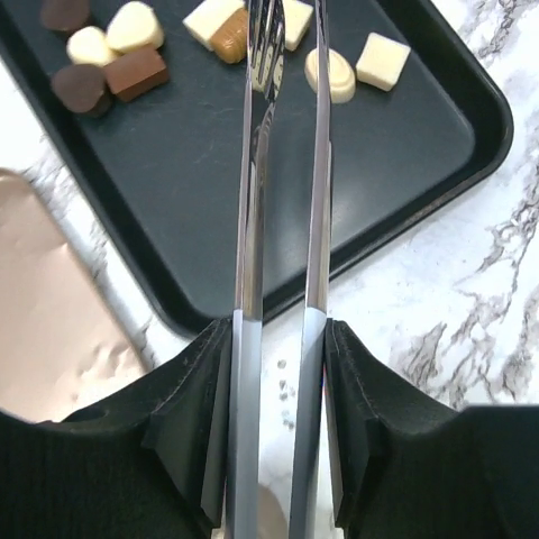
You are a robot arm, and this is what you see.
### If the black tray at pixel [155, 165] were slid sideways to the nearer side edge of the photo, which edge would it reach, left or right?
left

### Suppose the right side of the image were blacked out. Would the part of the black tray at pixel [155, 165] be hidden?
no

